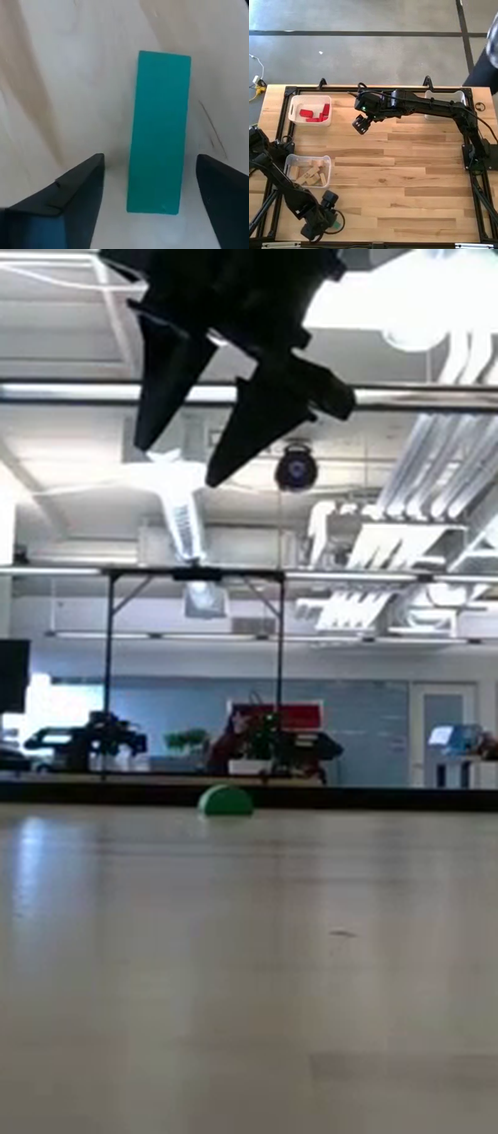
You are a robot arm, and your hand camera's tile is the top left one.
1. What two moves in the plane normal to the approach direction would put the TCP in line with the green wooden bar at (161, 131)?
0cm right / 2cm up
